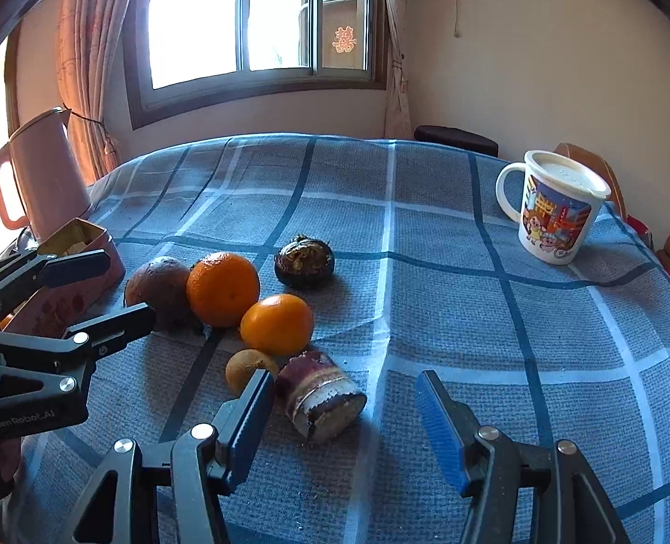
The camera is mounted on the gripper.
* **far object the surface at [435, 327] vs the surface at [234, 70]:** surface at [234, 70]
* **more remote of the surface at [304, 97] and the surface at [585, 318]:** surface at [304, 97]
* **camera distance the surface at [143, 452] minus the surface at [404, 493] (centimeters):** -3.6
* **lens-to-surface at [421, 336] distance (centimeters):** 16.8
